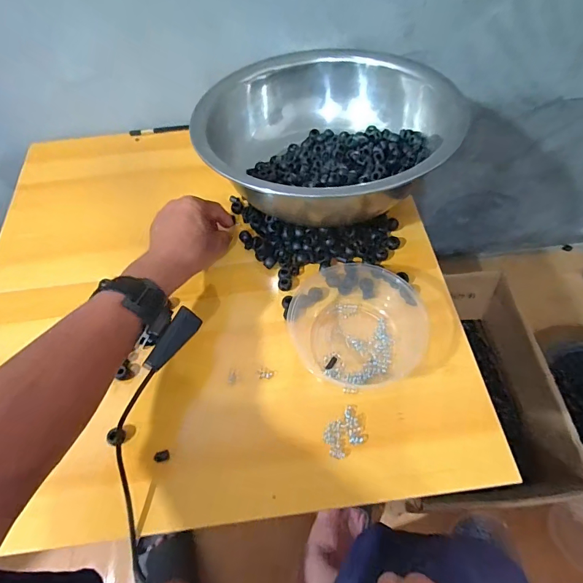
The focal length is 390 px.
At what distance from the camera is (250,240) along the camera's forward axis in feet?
1.667

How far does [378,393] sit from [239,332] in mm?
169

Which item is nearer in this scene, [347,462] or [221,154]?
[347,462]

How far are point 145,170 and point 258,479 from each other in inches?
19.34

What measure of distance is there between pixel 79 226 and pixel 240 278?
26.2 cm

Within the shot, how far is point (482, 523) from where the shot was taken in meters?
0.702

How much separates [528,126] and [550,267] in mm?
466

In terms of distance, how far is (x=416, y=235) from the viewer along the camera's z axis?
517 mm

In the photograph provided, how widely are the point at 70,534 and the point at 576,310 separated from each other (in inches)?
44.03

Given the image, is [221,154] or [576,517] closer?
[221,154]

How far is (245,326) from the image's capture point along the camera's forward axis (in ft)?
1.500

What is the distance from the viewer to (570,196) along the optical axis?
0.839 meters

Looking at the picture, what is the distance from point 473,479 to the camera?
0.371m

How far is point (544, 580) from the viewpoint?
2.275ft

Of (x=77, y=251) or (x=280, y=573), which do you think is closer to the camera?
(x=77, y=251)

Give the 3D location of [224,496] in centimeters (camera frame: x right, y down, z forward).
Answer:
(-6.4, 19.7, 37.2)

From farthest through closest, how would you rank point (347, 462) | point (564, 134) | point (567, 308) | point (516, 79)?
1. point (567, 308)
2. point (564, 134)
3. point (516, 79)
4. point (347, 462)

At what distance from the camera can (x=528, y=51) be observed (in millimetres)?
582

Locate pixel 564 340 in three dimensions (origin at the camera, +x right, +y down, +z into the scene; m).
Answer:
(0.603, 0.109, 0.856)

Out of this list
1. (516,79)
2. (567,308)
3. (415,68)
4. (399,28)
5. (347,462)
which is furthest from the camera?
(567,308)

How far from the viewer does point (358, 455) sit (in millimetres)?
383

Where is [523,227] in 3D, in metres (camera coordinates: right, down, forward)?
(0.539, -0.149, 0.901)

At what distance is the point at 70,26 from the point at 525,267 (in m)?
1.143
